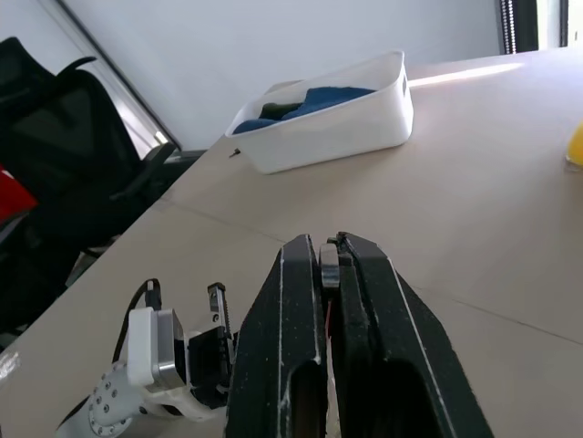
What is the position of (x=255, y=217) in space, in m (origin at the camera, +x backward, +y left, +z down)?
(-0.515, 0.046, -0.001)

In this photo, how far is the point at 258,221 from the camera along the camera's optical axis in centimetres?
50.8

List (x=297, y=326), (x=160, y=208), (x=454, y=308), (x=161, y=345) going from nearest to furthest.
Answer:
(x=297, y=326), (x=161, y=345), (x=454, y=308), (x=160, y=208)

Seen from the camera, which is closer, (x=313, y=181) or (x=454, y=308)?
(x=454, y=308)

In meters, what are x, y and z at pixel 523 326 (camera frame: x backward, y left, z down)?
(-0.261, -0.172, 0.079)

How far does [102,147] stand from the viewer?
1064 millimetres

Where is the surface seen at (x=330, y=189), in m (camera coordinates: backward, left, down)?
(-0.475, -0.056, -0.038)

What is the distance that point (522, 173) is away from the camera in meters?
0.35

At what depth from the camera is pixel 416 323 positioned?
0.06m

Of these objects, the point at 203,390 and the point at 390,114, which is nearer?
the point at 203,390

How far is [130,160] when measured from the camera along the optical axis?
106.7 centimetres

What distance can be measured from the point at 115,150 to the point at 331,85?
806 millimetres

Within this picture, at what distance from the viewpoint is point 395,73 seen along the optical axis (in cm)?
43.7

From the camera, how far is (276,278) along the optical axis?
0.07 m

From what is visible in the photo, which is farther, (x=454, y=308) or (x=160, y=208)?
(x=160, y=208)

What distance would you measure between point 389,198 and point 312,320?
372mm

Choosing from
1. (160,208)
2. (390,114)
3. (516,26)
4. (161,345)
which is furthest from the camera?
(160,208)

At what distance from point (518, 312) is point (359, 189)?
225 mm

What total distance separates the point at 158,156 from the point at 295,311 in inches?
40.52

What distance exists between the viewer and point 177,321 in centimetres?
24.6

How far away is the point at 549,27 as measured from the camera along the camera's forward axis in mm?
561

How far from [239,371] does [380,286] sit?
30mm

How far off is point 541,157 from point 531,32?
0.33 m
